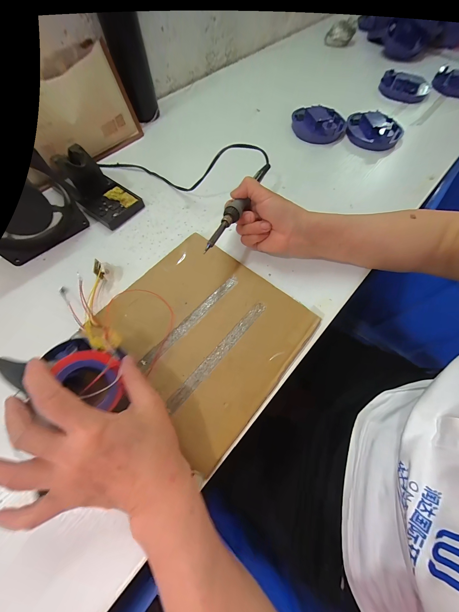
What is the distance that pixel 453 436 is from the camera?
191mm

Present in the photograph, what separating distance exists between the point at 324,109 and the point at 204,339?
21.18 inches

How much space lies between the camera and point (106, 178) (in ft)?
1.22

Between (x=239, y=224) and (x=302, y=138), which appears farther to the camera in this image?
(x=302, y=138)

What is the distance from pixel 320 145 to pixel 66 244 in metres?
0.50

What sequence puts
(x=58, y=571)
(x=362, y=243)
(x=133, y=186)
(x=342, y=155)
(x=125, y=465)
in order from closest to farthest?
1. (x=125, y=465)
2. (x=58, y=571)
3. (x=362, y=243)
4. (x=133, y=186)
5. (x=342, y=155)

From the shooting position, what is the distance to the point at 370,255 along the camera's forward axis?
29.7cm

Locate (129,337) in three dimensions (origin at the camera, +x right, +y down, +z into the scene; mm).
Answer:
(-123, 39, 273)

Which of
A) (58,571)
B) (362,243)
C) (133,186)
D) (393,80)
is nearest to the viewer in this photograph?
(58,571)

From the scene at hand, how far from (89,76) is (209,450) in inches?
22.54

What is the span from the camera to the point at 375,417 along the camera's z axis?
292mm

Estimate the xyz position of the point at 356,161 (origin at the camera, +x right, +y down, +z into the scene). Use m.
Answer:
(0.250, -0.284, 0.439)

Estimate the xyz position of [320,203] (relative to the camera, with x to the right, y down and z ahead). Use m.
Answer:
(0.203, -0.229, 0.498)

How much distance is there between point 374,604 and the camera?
0.777 feet

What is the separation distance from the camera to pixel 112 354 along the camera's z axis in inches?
8.85

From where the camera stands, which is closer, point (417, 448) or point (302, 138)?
point (417, 448)

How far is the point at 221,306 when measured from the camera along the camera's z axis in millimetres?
292

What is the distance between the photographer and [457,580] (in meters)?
0.13

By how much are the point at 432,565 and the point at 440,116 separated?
0.80m

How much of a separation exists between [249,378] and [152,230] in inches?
10.69

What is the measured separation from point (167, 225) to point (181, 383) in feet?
0.81

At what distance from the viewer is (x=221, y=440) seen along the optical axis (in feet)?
0.76

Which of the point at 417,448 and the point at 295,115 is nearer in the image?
the point at 417,448
